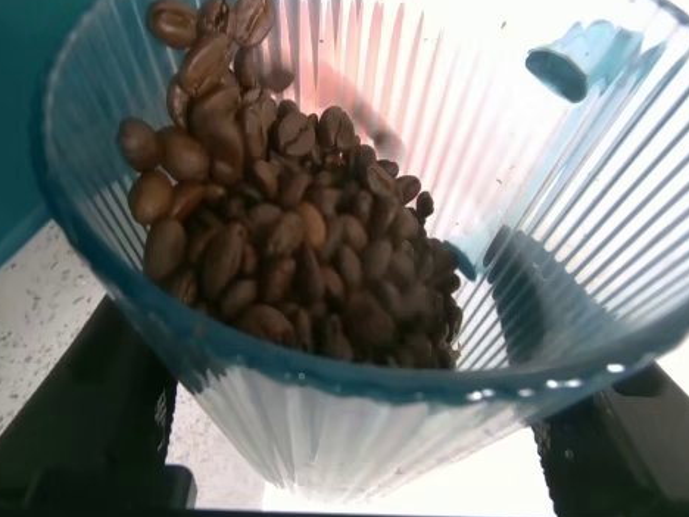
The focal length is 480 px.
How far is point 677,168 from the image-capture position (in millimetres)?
96

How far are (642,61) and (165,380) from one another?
11.5 cm

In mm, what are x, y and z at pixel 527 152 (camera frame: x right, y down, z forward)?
(47, -27, 126)

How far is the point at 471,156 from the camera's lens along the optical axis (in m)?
0.136

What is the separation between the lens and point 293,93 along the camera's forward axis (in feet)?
0.422

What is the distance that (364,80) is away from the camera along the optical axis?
0.431 feet

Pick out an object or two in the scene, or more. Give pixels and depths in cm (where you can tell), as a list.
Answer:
- ribbed blue-grey cup (427,358)
- teal handle (574,58): 11.3 cm

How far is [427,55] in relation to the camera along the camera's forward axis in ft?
0.414

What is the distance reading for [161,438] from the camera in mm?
85

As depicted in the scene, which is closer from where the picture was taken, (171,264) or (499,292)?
(171,264)

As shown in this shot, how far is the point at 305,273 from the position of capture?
0.325 ft

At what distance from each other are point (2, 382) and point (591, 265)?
0.232 m

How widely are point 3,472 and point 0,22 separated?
128 millimetres

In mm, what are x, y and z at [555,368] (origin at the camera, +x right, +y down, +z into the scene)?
(23, 12, 55)

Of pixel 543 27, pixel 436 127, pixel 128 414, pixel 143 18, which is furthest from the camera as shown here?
pixel 436 127

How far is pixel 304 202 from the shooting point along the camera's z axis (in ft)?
0.351

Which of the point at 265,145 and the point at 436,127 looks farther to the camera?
the point at 436,127

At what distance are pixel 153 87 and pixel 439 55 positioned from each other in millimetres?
72
